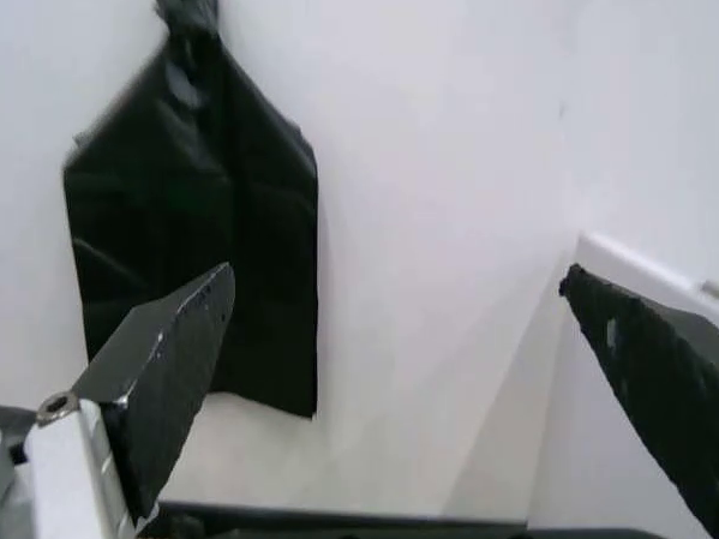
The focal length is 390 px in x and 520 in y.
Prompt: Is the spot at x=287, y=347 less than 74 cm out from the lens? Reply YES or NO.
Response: YES

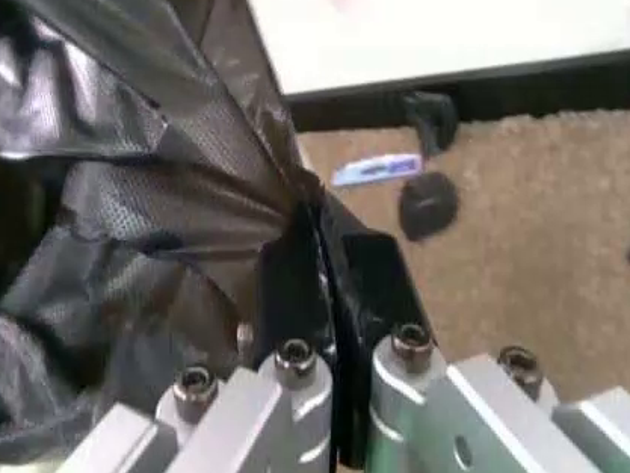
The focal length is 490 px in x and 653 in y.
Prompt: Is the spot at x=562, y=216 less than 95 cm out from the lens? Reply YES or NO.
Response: YES

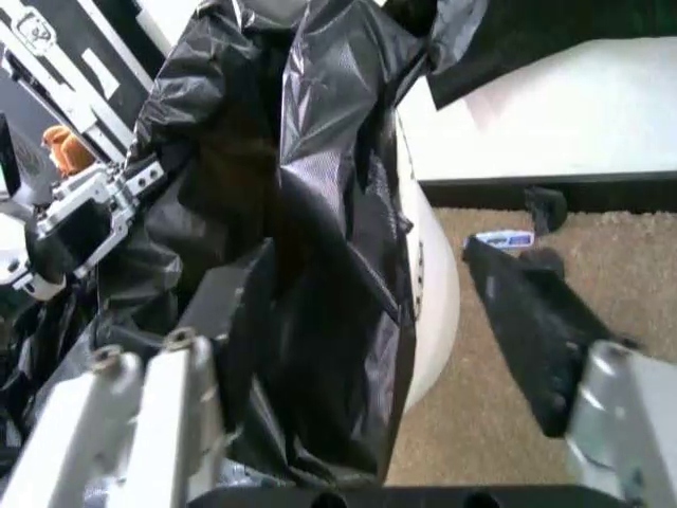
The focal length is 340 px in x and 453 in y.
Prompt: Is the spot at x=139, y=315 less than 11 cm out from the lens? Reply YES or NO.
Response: NO

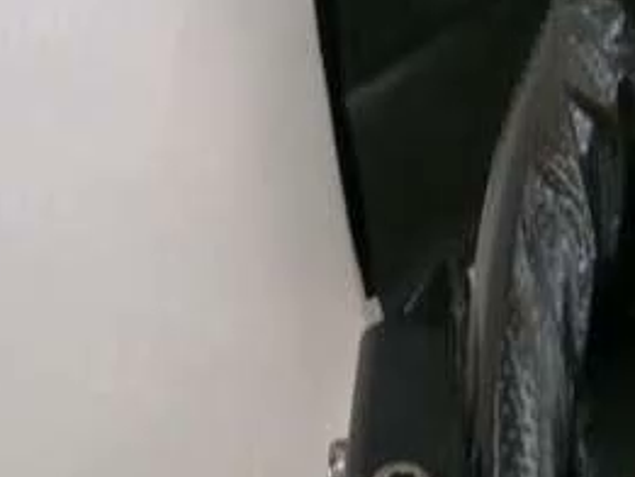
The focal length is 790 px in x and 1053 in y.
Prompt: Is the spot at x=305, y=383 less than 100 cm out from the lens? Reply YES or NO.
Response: YES

